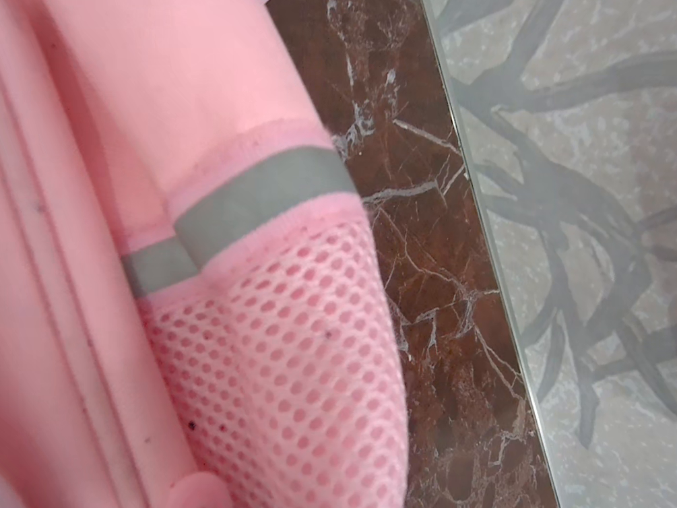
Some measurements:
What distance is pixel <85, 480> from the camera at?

Approx. 3.2 in.

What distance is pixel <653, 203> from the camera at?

Approx. 15.1 in.

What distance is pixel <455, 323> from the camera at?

Approx. 14.2 in.

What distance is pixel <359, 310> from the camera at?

Approx. 3.1 in.

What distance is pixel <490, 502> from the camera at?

Approx. 13.9 in.

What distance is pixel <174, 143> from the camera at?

Approx. 3.3 in.

